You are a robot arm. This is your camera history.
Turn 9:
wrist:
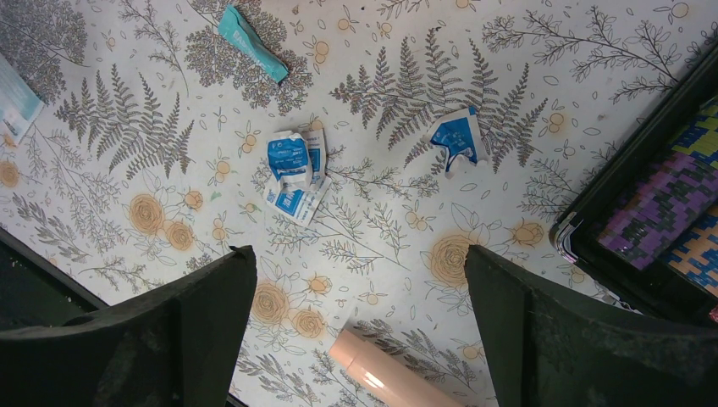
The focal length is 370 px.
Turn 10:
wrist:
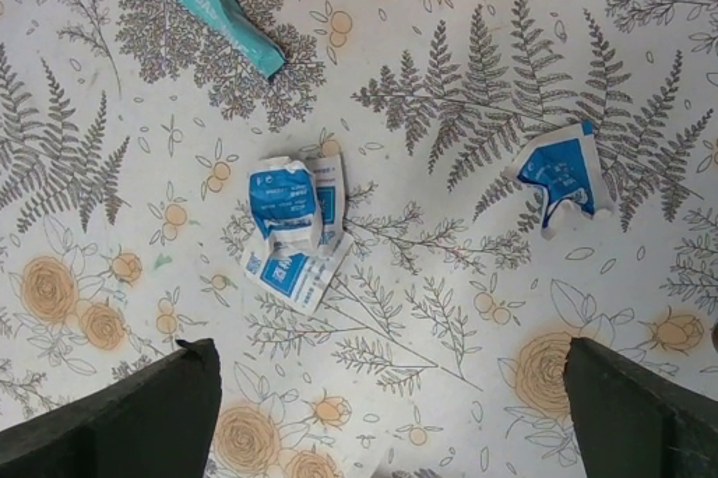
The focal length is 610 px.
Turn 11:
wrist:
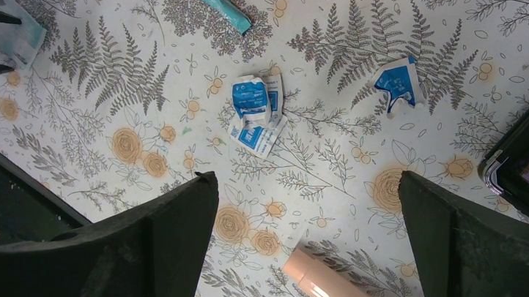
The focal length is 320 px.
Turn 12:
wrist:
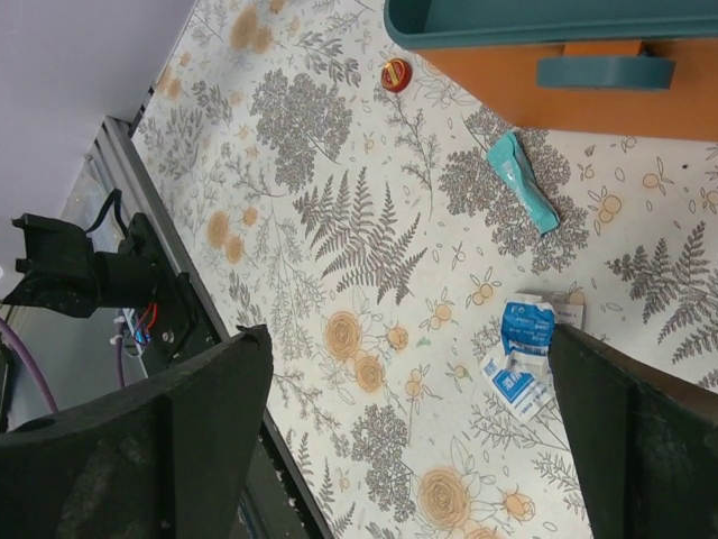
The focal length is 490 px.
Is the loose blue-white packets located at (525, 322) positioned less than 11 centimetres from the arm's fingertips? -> no
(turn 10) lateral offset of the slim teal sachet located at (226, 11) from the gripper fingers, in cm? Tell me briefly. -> Best guess: 8.1 centimetres to the left.
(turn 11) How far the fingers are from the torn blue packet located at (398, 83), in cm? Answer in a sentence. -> The gap is 15.2 centimetres.
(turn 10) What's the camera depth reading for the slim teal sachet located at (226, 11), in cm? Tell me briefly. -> Roughly 28.9 centimetres.
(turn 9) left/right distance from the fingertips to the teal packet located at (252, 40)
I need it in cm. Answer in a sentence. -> It comes to 8.6 centimetres to the left.
